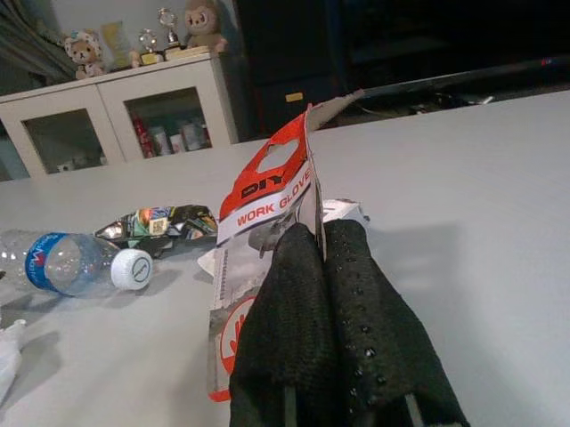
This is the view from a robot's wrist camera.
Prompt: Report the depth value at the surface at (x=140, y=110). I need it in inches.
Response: 43.8 inches.

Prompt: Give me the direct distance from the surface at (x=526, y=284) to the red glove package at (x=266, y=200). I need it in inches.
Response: 6.5 inches.

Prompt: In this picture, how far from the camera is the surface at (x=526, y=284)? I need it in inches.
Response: 8.1 inches.

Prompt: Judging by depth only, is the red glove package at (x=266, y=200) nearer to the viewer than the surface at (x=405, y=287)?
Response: Yep.

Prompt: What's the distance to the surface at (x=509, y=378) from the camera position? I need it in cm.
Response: 15.6 centimetres.

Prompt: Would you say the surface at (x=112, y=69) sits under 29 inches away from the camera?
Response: Nope.

